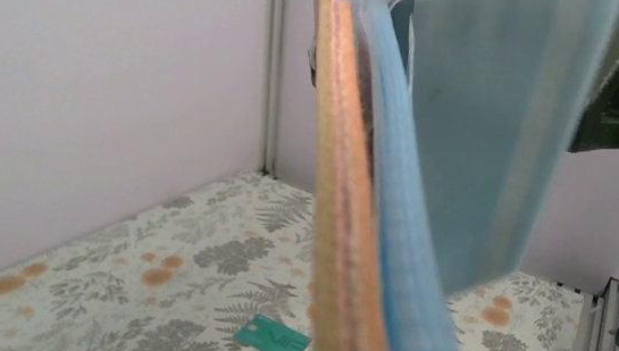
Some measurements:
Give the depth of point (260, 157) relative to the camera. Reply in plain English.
Relative to the camera, point (260, 157) sits at a depth of 110.6 centimetres.
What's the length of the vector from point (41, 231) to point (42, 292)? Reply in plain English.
A straight line from point (41, 231) to point (42, 292) would be 10.8 centimetres long.
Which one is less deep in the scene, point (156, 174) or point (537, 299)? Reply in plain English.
Depth-wise, of point (156, 174) and point (537, 299), the nearer is point (537, 299).
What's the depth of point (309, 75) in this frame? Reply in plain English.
The camera's distance to point (309, 75) comes out to 100.3 centimetres.
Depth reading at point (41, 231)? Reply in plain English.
Point (41, 231) sits 73.7 centimetres from the camera.
